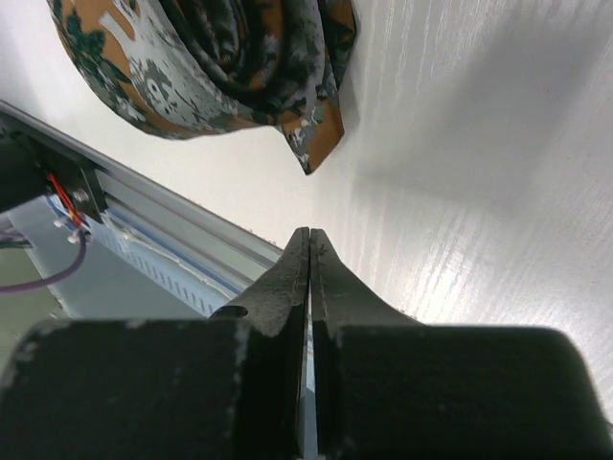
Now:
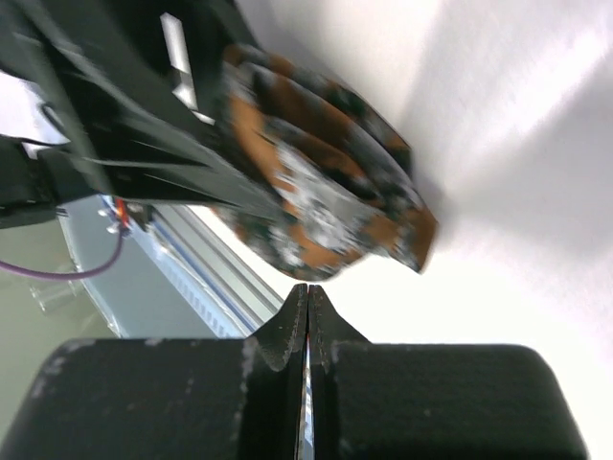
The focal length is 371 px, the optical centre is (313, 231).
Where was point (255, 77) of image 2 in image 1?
out of view
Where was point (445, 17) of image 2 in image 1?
out of view
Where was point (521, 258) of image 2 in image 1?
[543, 112]
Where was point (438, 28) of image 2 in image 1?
out of view
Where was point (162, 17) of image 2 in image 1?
out of view
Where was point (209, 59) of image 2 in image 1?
out of view
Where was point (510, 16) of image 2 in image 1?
out of view
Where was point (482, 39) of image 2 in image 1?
out of view
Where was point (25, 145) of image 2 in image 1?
out of view
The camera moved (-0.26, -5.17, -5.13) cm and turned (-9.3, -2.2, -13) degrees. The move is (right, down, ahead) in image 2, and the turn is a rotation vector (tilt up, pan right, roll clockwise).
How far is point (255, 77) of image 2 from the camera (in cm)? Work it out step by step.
In image 1: out of view, so can't triangulate
Depth by eye ≈ 15.0 cm
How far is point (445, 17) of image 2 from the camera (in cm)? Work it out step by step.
In image 1: out of view, so can't triangulate
Depth by eye ≈ 14.5 cm
